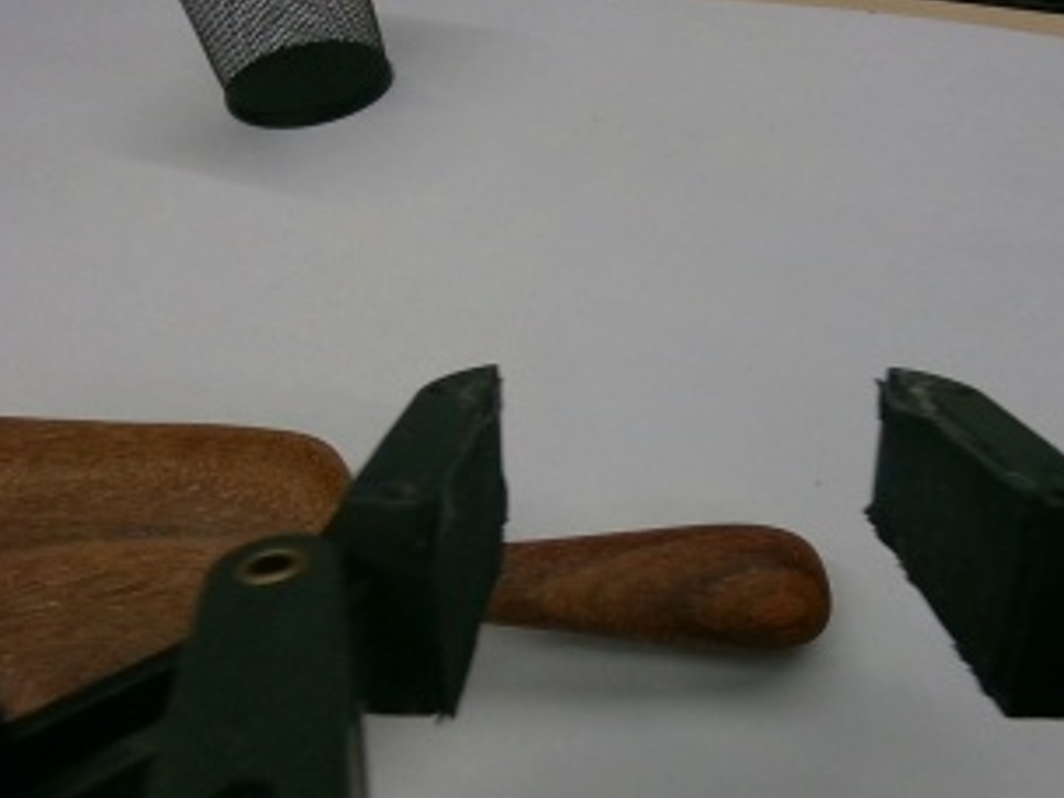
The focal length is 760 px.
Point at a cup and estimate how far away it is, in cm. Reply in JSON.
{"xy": [278, 12], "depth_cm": 32.6}
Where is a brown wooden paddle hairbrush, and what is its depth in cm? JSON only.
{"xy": [61, 523], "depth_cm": 16.0}
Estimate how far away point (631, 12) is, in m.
0.440
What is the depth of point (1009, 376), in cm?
24.1
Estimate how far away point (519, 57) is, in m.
0.406
